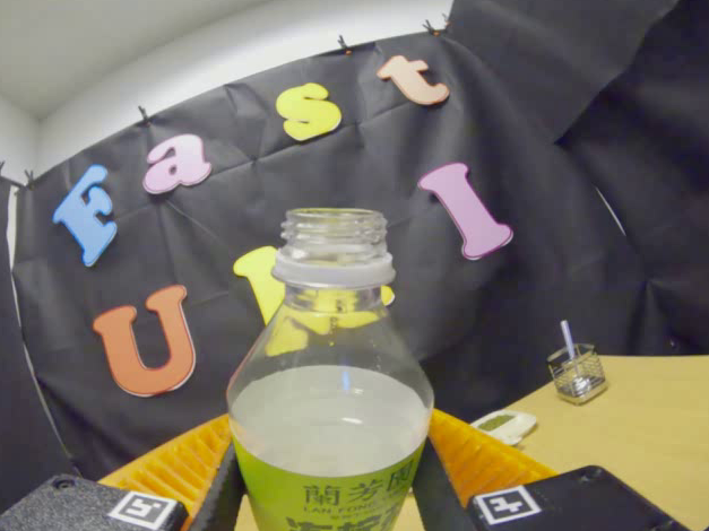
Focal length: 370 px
How far off is the bottle at column 330, row 414 from pixel column 215, row 31?
=> Close to 1.621 meters.
depth from camera for the bottle at column 330, row 414
=> About 0.090 meters from the camera.
How far away from the viewer does pixel column 333, row 227 sit?
=> It's roughly 0.092 meters from the lens.
which of pixel column 596, row 95 and pixel column 215, row 31 does the camera see from farther away
=> Pixel column 215, row 31 is further.
Can you tell how far pixel column 577, row 83 is from the camera?
=> I'd say 0.764 meters.
What's the distance from my viewpoint to pixel column 259, row 308?
=> Roughly 0.792 meters from the viewpoint.
Depth estimate for pixel column 330, row 496, please.
=> About 0.088 meters from the camera.
